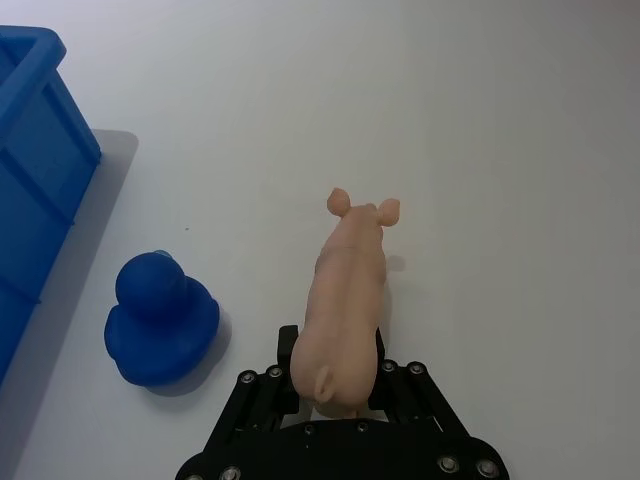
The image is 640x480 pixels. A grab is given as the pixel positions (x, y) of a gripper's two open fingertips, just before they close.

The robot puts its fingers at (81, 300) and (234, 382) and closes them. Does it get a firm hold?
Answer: Yes

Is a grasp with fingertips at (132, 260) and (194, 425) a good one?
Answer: Yes

